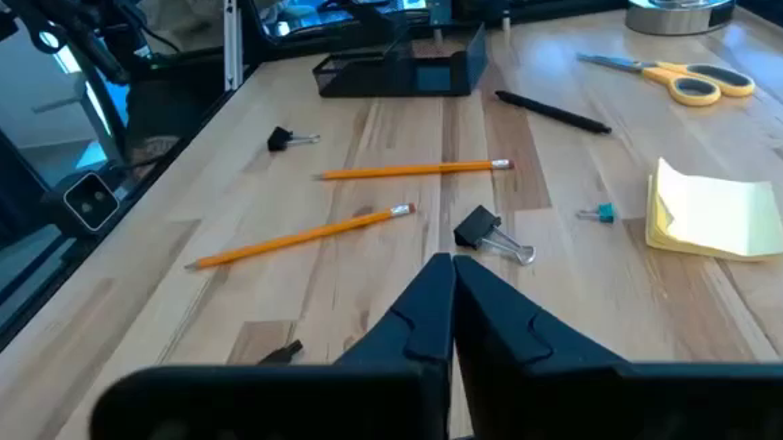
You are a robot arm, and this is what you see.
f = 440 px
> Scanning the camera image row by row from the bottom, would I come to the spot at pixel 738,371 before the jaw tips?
yes
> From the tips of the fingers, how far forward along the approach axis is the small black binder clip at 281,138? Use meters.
0.384 meters
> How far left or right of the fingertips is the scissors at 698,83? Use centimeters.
right by 27.1 centimeters
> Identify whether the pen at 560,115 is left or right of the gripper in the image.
right
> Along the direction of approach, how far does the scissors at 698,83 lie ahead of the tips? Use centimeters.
35.1 centimeters
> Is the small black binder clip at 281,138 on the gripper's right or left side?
left
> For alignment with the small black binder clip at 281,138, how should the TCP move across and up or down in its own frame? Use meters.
left by 0.161 meters, then down by 0.053 meters
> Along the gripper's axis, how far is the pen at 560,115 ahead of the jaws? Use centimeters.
33.9 centimeters
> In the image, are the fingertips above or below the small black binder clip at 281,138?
below
